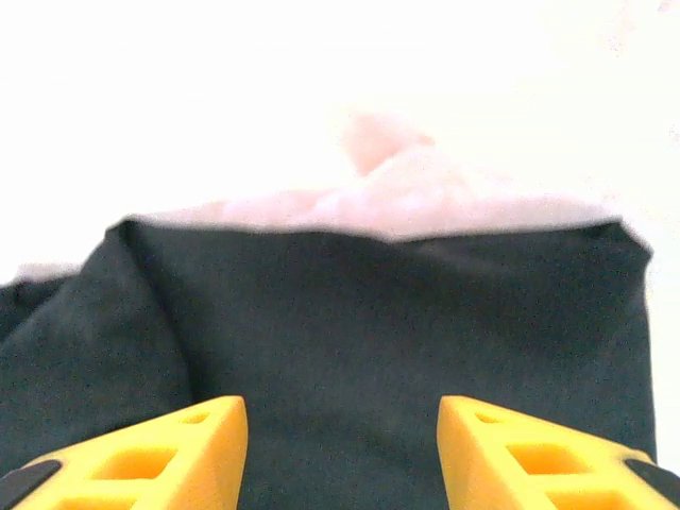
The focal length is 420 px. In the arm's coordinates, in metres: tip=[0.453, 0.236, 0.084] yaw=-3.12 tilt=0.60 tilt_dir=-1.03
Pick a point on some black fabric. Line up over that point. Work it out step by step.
Black fabric: pixel (341, 334)
Going straight down, the gripper lands at: (394, 369)
Offset right in the picture: about -0.019 m
Offset up in the picture: about 0.011 m
Picture right, in the arm's axes = (cos(yaw), sin(yaw)) = (cos(-3.12), sin(-3.12)) = (-1.000, -0.022)
Picture up, in the arm's axes = (-sin(yaw), cos(yaw)) = (0.022, -1.000)
Move = offset right * picture right + offset up * picture up = -0.019 * (-1.000, -0.022) + 0.011 * (0.022, -1.000) = (0.019, -0.011) m
Goal = tip + move = (0.453, 0.236) + (0.019, -0.011) = (0.472, 0.225) m
Length of the move = sqrt(0.019^2 + (-0.011)^2) = 0.022 m
Lined up before moving (within 0.02 m)? 0.022 >= 0.02, so no
